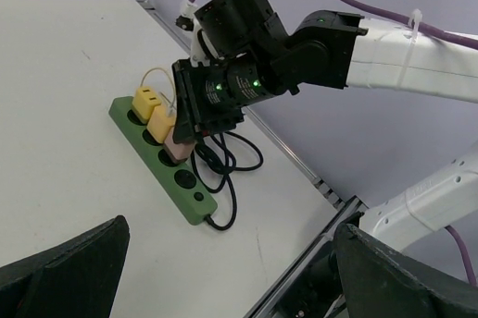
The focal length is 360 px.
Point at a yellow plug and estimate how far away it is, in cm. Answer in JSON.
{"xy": [147, 100], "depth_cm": 55.8}
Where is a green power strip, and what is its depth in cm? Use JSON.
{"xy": [178, 179], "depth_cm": 55.9}
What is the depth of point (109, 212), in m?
0.502
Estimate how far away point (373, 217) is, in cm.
48.7
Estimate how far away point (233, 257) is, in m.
0.564
